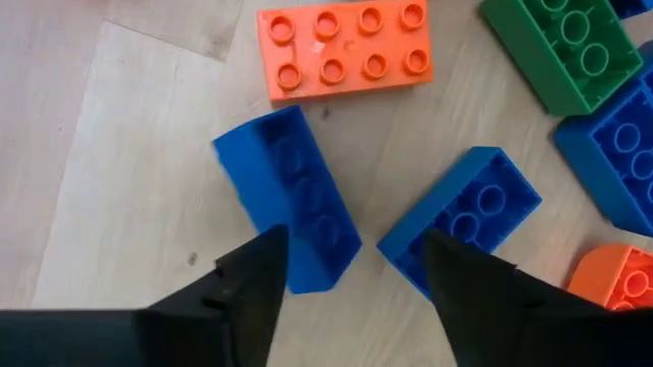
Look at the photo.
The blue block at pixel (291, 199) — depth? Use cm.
10.7cm
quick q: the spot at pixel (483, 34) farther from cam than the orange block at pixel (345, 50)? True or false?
true
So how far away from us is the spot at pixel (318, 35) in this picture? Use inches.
4.5in
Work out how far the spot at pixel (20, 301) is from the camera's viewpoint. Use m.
0.133m
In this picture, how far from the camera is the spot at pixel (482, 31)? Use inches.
5.7in
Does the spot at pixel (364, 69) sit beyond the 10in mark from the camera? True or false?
false
